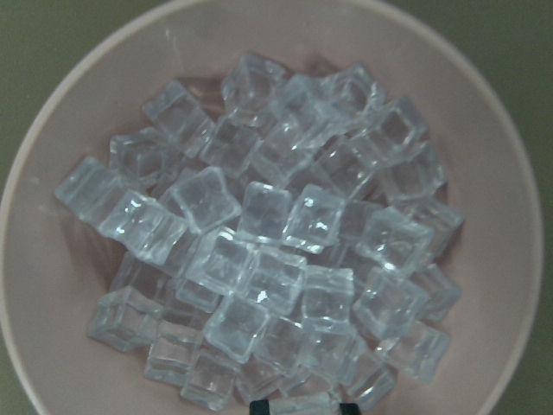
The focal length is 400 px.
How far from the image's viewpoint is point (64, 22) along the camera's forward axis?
8.78 inches

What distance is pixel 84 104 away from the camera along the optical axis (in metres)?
0.145

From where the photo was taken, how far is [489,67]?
23.1 cm

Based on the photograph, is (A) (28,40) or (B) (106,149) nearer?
(B) (106,149)

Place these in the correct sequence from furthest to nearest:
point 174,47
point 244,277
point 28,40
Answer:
point 28,40, point 244,277, point 174,47

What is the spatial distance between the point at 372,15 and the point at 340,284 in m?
0.107

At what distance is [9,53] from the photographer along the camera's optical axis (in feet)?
0.732

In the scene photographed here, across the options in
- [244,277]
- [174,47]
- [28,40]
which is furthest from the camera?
[28,40]

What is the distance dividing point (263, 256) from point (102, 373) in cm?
8.2

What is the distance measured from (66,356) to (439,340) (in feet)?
0.512

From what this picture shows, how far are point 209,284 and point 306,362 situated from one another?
0.056m

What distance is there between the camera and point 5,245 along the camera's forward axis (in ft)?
0.441

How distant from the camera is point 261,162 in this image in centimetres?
17.4

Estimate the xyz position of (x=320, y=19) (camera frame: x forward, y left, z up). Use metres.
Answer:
(0.152, -0.016, 0.072)

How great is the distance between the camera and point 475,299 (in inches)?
7.06

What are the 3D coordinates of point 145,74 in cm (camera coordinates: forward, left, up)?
(15.6, 5.1, 5.2)

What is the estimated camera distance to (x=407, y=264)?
17.5cm

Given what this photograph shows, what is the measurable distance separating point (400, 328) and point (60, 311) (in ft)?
0.464

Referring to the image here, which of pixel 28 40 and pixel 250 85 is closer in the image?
pixel 250 85

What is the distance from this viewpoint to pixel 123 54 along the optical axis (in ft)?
0.460

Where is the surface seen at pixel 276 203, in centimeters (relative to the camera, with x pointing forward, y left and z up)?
(17.1, 0.0, 0.3)

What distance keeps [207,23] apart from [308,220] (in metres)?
0.086

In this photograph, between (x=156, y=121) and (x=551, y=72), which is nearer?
(x=156, y=121)
